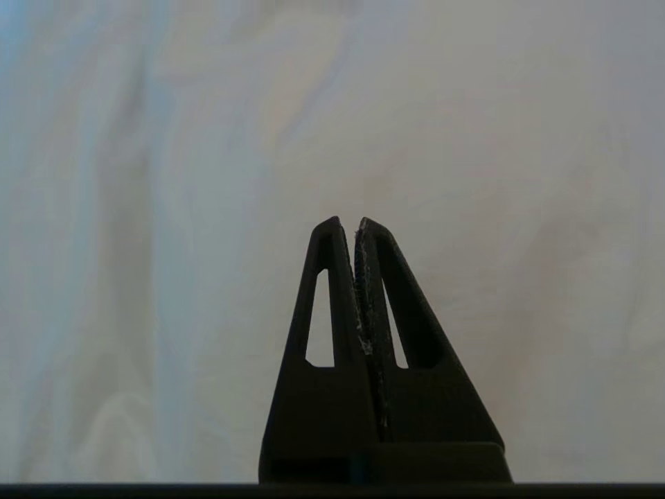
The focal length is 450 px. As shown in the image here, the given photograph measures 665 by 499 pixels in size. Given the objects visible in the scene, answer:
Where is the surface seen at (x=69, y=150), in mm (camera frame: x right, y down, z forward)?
(-198, -75, 326)

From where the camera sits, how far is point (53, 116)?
34.3 cm

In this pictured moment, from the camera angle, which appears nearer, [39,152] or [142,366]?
[142,366]

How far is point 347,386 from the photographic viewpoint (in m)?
0.080

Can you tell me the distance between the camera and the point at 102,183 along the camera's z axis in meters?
0.303

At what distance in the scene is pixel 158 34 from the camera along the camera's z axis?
0.295m

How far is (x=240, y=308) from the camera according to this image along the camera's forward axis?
0.783 feet

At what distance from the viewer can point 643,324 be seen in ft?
0.811

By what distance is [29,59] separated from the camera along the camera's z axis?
0.378 m

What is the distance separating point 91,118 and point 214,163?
131 mm

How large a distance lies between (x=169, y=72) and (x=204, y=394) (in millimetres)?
203

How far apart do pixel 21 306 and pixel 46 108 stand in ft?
0.523

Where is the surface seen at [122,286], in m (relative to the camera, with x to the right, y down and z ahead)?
(-0.138, 0.025, 0.286)

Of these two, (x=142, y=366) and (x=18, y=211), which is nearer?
(x=142, y=366)

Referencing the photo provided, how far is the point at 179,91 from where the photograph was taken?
278 millimetres

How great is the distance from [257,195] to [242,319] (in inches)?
2.72

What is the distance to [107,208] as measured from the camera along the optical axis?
0.299m

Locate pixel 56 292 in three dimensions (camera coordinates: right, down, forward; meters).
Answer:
(-0.202, 0.032, 0.315)

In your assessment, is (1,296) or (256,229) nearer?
(256,229)

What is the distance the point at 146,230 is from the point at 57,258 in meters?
0.091

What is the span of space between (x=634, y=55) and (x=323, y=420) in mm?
303
